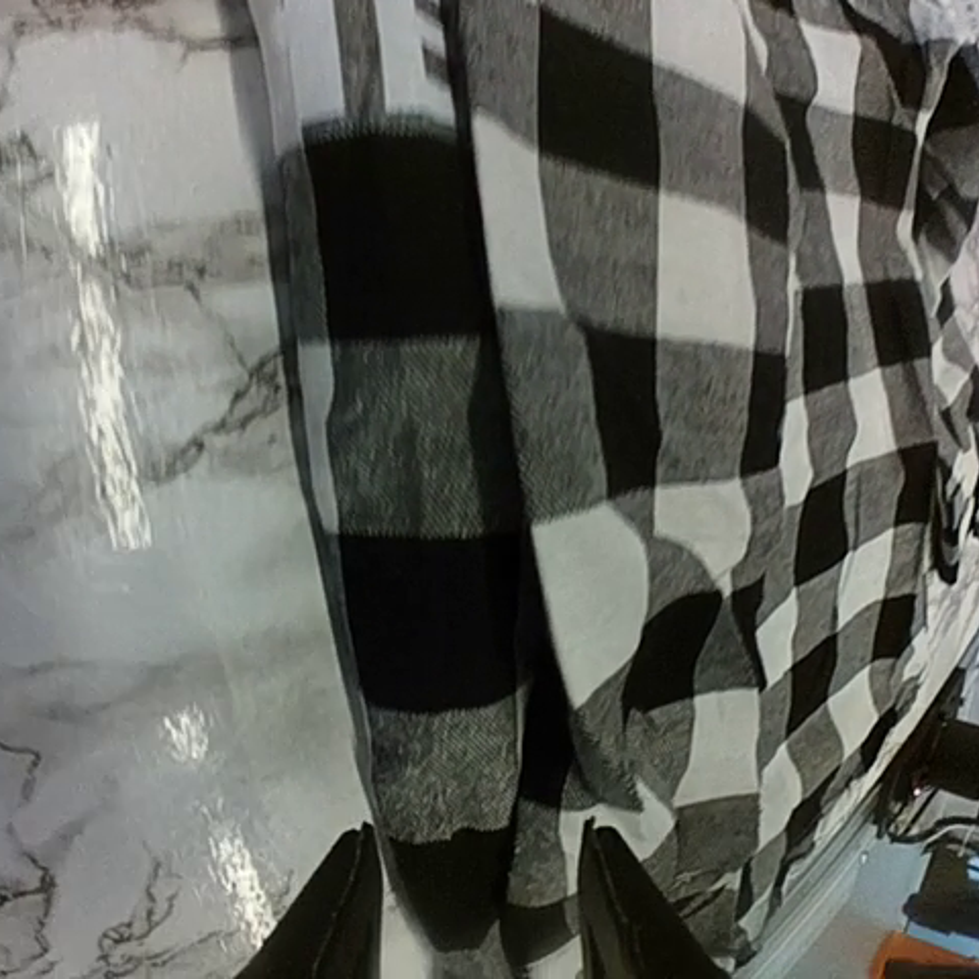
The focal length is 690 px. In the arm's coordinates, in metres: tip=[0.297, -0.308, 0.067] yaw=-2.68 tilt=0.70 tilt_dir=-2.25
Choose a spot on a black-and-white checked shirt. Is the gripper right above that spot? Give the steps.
Black-and-white checked shirt: pixel (635, 372)
Going straight down, the gripper lands at: (313, 722)
Error right in the picture ~ 0.073 m
Error up in the picture ~ 0.072 m
Picture right, in the arm's axes = (cos(yaw), sin(yaw)) = (cos(-2.68), sin(-2.68)) = (-0.895, -0.445)
Picture up, in the arm's axes = (-sin(yaw), cos(yaw)) = (0.445, -0.895)
Move = error right * picture right + error up * picture up = 0.073 * (-0.895, -0.445) + 0.072 * (0.445, -0.895) = (-0.033, -0.097) m
New position = tip + move = (0.297, -0.308) + (-0.033, -0.097) = (0.264, -0.405) m
Distance to move = sqrt((-0.033)**2 + (-0.097)**2) = 0.102 m
Lined up (within 0.02 m)? 0.102 >= 0.02, so no
